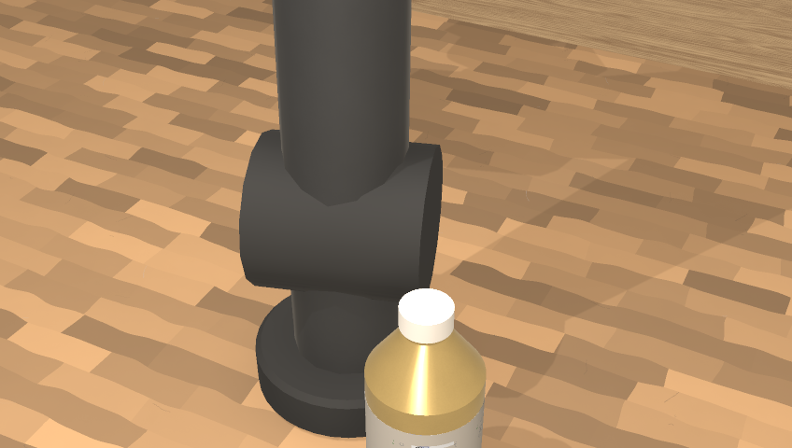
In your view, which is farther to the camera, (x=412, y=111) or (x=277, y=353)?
(x=412, y=111)

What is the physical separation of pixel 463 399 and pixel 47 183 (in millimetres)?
524

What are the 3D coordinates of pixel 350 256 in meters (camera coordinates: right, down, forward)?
(-0.027, 0.019, 0.601)

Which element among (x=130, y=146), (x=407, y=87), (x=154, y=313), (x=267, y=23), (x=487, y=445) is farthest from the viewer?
(x=267, y=23)

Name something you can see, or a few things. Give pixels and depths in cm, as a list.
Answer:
- bottle (424, 380): 54.6 cm

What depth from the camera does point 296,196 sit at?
60.0 centimetres

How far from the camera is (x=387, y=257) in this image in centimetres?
59.7

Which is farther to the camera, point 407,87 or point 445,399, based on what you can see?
point 407,87

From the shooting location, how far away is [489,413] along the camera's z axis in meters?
0.693

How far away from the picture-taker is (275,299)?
0.789 metres

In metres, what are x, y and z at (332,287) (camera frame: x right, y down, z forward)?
(-0.039, 0.039, 0.622)

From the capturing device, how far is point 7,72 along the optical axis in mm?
1090

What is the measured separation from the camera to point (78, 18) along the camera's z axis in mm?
1198

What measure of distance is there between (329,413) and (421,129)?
40.3 cm

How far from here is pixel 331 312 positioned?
644 mm

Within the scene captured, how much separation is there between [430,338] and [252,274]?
14.0 cm

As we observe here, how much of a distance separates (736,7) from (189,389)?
254.5 cm

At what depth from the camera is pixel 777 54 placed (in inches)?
104.33
